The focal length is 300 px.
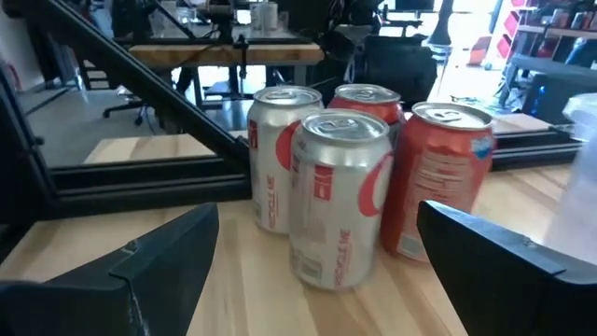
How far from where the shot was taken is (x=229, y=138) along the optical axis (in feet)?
0.948

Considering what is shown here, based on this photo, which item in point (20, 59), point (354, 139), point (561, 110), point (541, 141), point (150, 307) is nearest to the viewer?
point (150, 307)

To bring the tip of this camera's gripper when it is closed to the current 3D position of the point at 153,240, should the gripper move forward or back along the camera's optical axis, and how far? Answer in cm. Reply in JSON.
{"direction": "back", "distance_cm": 3.3}

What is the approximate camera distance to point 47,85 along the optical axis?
3.032 m

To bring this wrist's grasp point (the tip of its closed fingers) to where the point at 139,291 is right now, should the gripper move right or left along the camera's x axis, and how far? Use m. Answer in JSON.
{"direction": "left", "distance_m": 0.043}

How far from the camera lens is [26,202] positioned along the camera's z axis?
0.874ft

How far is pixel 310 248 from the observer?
0.211m

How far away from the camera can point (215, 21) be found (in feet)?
3.731

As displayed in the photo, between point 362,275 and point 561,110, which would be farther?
point 561,110

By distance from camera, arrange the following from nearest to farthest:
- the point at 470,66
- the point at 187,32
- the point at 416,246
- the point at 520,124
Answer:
1. the point at 416,246
2. the point at 520,124
3. the point at 187,32
4. the point at 470,66

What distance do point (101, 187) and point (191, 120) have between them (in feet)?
0.424

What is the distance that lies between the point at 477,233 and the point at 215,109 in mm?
2291

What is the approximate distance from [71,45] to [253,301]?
0.240 metres

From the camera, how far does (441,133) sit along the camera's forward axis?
0.658 ft

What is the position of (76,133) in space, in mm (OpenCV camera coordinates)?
(-1555, -235, 2108)

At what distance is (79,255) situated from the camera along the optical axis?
0.816ft

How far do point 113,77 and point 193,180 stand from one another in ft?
0.405

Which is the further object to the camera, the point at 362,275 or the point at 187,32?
the point at 187,32

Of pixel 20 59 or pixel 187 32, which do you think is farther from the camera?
pixel 20 59

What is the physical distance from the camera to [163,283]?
7.1cm

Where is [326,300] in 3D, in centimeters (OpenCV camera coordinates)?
(2.1, 9.6, 22.0)

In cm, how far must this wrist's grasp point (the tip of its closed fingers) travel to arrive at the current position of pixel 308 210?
8.9

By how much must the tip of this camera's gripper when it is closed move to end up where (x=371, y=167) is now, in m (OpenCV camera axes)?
(0.033, -0.018, 0.069)

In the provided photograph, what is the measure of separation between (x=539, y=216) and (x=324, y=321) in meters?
0.266

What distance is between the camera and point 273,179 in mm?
247

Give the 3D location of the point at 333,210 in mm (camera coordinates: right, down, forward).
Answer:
(22, 27, 188)

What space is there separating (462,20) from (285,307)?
14.083 feet
